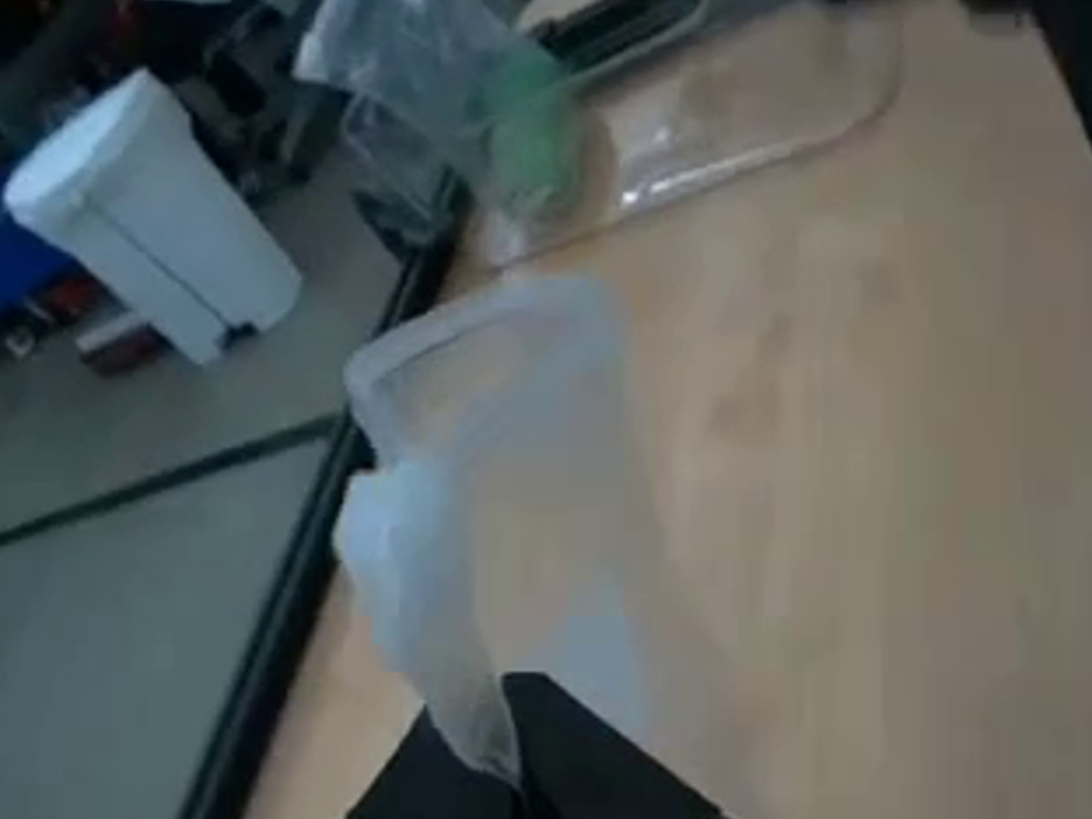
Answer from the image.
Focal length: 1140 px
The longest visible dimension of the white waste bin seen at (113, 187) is 0.59 meters.
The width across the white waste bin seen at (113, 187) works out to 0.36 meters.
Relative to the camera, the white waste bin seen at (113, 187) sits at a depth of 2.45 meters.
